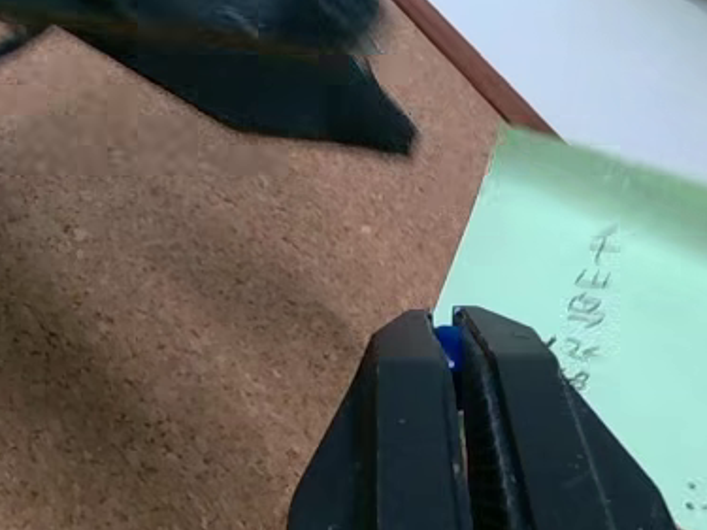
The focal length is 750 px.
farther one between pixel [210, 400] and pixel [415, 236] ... pixel [415, 236]
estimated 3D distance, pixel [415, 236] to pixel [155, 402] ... 11.3 cm
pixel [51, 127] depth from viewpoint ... 24.8 cm
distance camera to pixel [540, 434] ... 6.9 cm
